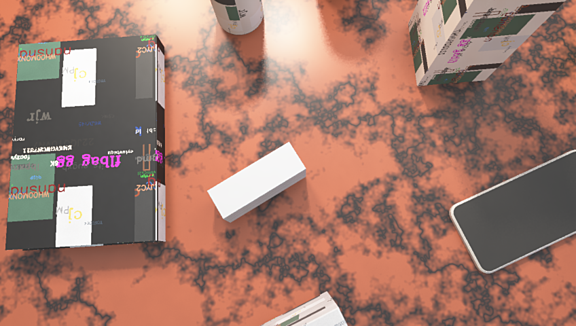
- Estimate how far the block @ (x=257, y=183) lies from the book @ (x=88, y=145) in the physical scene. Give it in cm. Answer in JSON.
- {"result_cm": 18.0}
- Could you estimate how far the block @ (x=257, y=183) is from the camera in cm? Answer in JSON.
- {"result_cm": 43.3}
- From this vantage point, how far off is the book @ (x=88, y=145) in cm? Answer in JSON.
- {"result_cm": 46.2}
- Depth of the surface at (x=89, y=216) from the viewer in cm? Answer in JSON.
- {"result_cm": 44.6}
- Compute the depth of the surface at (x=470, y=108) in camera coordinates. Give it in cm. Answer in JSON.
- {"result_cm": 48.6}
